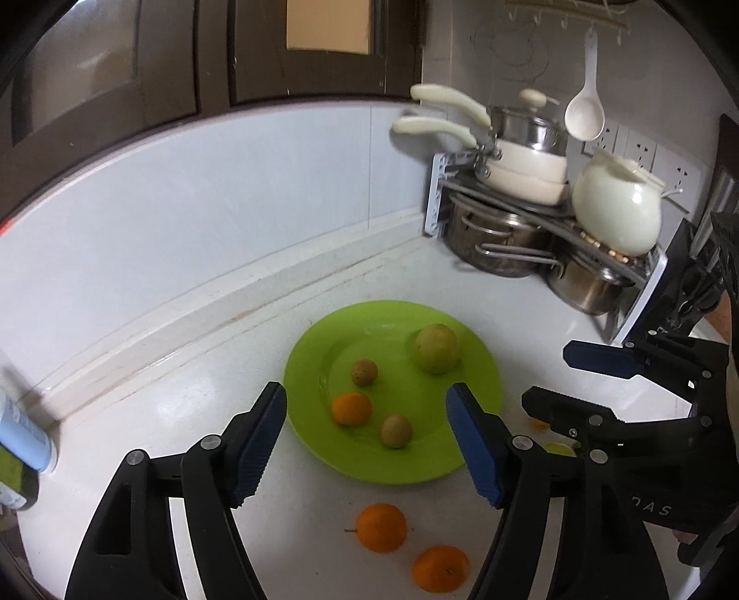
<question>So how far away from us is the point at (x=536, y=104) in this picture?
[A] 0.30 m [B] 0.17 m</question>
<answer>A</answer>
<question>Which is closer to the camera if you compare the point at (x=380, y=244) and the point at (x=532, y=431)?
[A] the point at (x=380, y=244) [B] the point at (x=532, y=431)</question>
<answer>B</answer>
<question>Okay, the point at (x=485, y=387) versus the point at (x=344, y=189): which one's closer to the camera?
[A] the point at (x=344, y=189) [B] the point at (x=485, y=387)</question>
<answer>B</answer>
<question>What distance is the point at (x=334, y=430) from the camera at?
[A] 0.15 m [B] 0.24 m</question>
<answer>B</answer>
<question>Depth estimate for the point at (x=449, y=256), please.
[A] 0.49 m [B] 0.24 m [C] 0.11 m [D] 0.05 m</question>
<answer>A</answer>
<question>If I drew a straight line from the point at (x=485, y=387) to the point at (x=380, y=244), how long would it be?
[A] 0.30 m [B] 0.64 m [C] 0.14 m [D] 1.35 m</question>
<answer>A</answer>
